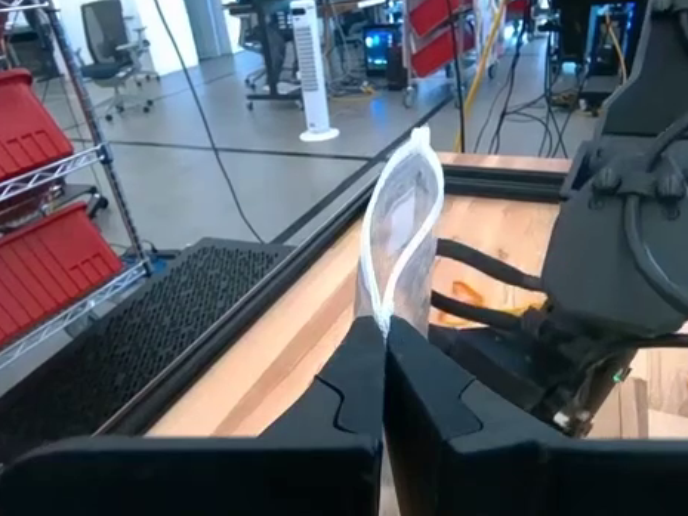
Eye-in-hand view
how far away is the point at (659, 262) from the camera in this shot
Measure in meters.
Around 0.194m.
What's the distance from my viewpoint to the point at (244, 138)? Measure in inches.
Around 155.9in.
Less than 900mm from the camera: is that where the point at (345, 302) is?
Yes.
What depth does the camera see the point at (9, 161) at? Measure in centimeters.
Around 102.2cm.
